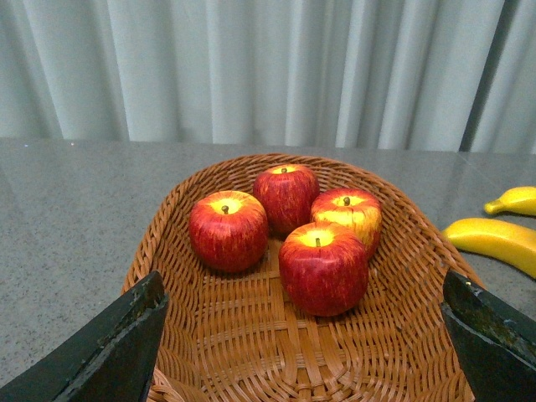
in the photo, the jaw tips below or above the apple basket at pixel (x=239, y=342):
above
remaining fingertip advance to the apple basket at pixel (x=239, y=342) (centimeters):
8.6
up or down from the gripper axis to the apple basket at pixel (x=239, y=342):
down
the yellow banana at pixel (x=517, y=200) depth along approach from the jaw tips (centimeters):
29.1
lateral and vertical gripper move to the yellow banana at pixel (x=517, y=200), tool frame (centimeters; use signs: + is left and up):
[-31.1, -13.6]
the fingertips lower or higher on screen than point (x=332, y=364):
higher
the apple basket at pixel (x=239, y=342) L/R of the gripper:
left
